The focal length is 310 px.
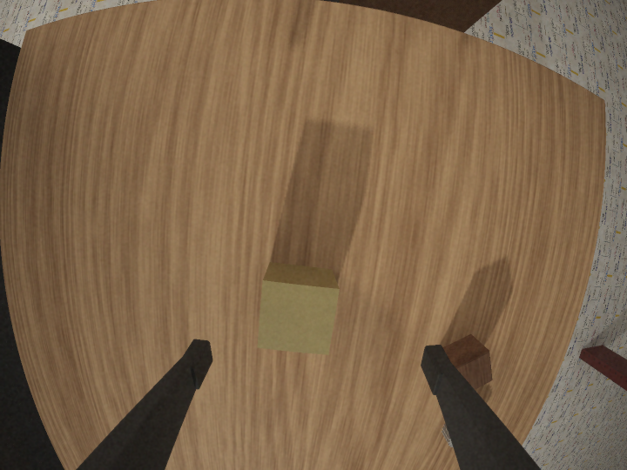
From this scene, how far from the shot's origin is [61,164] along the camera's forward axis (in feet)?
0.629

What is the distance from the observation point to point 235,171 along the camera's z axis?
0.659ft

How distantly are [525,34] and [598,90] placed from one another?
1.409ft

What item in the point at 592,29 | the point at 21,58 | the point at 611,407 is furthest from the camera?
the point at 611,407

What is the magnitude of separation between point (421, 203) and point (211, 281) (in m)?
0.158

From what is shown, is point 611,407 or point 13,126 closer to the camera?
point 13,126

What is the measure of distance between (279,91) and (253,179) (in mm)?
62

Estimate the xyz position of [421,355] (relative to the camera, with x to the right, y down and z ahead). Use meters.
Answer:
(0.086, 0.097, 0.229)

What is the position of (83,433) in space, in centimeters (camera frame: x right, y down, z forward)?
(-25.9, 22.3, 23.3)

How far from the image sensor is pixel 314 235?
21.0 centimetres

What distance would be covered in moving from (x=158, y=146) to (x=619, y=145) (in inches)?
61.67

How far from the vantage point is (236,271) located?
211mm

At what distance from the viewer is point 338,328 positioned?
22.1 centimetres

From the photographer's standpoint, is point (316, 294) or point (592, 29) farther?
point (592, 29)

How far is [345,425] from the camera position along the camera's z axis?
0.777ft

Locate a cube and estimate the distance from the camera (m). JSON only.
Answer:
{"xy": [297, 308], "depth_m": 0.173}

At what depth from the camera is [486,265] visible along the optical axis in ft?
0.721

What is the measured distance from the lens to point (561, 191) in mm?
213
